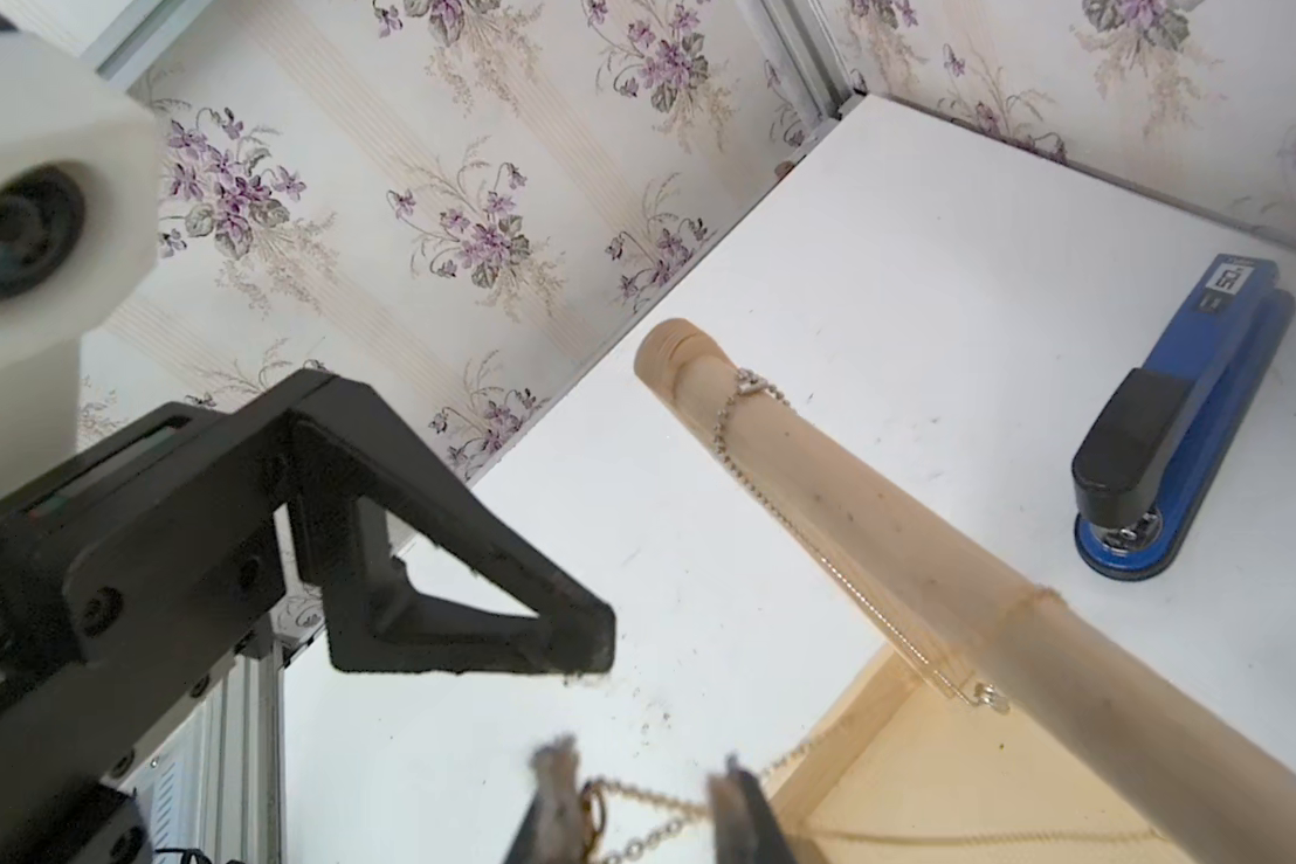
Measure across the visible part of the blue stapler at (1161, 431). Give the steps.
Physical size: about 15.3 cm
Opposite edges: (1094, 570), (1246, 257)
Apparent size = sqrt((1246 - 1094)^2 + (570 - 257)^2) = 348 px
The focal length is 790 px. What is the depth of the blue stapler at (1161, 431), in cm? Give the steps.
Distance from the camera = focal length * physical size / apparent size = 790 * 15.3 / 348 = 34.7 cm
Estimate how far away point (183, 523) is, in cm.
14.3
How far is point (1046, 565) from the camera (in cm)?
38.0
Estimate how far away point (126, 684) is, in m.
0.144
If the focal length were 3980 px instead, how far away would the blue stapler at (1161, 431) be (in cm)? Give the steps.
Distance from the camera = focal length * physical size / apparent size = 3980 * 15.3 / 348 = 175.0 cm
